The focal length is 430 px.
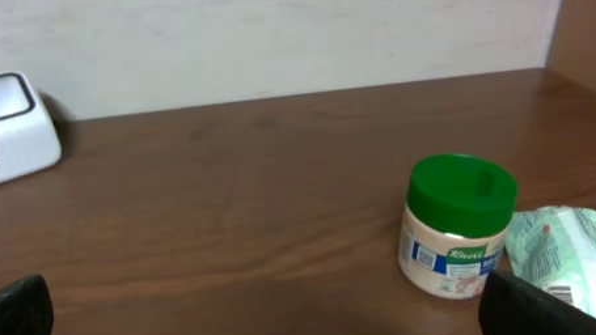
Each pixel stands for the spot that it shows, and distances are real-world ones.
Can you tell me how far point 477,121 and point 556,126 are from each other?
8.5 cm

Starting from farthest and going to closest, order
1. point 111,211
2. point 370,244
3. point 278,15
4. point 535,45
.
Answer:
point 535,45 → point 278,15 → point 111,211 → point 370,244

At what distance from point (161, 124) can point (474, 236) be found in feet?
1.379

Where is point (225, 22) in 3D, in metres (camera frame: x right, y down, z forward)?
(-0.096, -0.192, 0.553)

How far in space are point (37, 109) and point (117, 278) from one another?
236mm

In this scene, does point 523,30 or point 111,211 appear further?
point 523,30

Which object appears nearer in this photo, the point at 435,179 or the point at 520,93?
the point at 435,179

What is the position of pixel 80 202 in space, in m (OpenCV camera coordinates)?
(-0.220, 0.035, 0.412)

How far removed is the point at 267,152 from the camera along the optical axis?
49.1 centimetres

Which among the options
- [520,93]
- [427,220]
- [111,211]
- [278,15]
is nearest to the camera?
[427,220]

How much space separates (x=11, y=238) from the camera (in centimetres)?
36.6

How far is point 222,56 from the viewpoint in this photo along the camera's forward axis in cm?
57.4

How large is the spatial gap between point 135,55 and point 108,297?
34.8 cm

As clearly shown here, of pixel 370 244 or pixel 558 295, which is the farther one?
pixel 370 244

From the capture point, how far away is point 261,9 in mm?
555

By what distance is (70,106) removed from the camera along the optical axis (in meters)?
0.557

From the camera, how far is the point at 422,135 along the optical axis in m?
0.517

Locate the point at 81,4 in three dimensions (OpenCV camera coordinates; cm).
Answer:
(-26.7, -20.1, 49.5)

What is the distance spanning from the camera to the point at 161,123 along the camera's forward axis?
22.12 inches

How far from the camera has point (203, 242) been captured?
1.191 ft

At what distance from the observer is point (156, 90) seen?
22.67 inches
